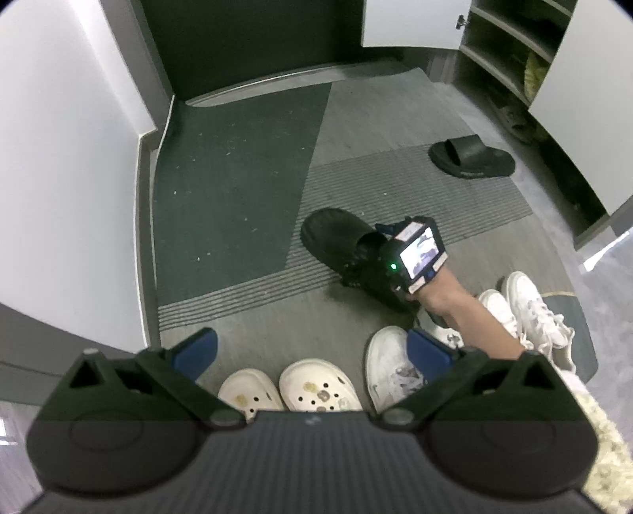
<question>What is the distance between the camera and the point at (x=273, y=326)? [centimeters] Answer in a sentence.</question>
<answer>From the look of it, the point at (x=273, y=326) is 56.2 cm from the camera.</answer>
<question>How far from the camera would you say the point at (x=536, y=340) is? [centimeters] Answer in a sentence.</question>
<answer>In this image, the depth of the point at (x=536, y=340) is roughly 45.0 cm.</answer>
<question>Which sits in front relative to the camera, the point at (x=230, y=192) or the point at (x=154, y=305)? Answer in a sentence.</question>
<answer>Of the point at (x=230, y=192) and the point at (x=154, y=305), nearest the camera position is the point at (x=154, y=305).</answer>
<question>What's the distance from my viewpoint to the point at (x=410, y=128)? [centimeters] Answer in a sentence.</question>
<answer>The point at (x=410, y=128) lies at roughly 78.1 cm from the camera.</answer>
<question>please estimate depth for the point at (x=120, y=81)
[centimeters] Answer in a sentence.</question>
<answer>The estimated depth of the point at (x=120, y=81) from the camera is 53.8 cm.</answer>
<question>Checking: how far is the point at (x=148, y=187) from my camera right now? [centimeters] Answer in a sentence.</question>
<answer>From the lens, the point at (x=148, y=187) is about 68.1 cm away.</answer>
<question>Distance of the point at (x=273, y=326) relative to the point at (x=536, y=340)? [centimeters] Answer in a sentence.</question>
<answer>The vector from the point at (x=536, y=340) to the point at (x=273, y=326) has a length of 53.5 cm.</answer>
